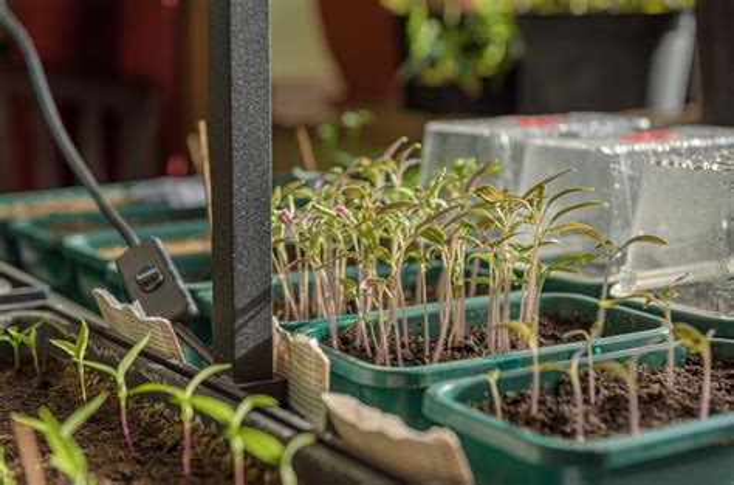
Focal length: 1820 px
**Along its longest axis, how long is the small green sprout at (123,383)?
A: 4.6 centimetres
B: 2.1 centimetres**
A

**What's the distance from my viewpoint to the plastic seedling tray at (423,377)?
A: 81.3 centimetres
B: 127.4 centimetres
C: 51.9 centimetres
D: 199.6 centimetres**
A

**What distance separates the transparent plastic lid at (511,138) from the camera?
A: 59.7 centimetres
B: 118.2 centimetres**
B

